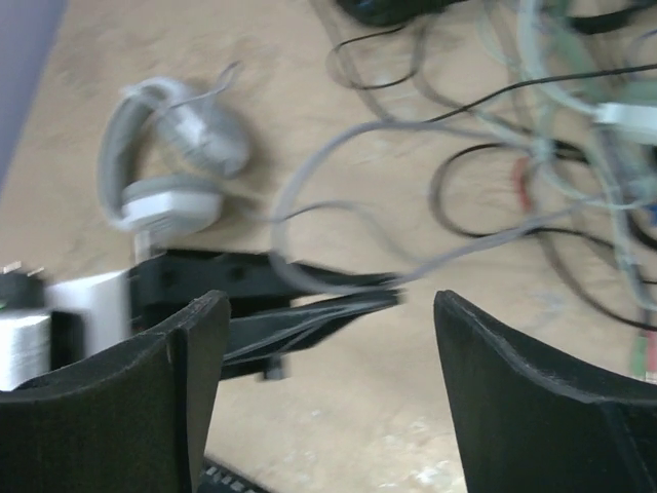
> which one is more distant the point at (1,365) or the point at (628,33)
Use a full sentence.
Depth comparison of the point at (1,365) and the point at (628,33): the farther is the point at (628,33).
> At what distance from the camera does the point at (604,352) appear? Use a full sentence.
Looking through the camera, the point at (604,352) is about 15.2 inches away.
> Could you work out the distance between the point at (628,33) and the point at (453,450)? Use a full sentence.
From the point at (628,33) to the point at (453,450) it is 16.8 inches.
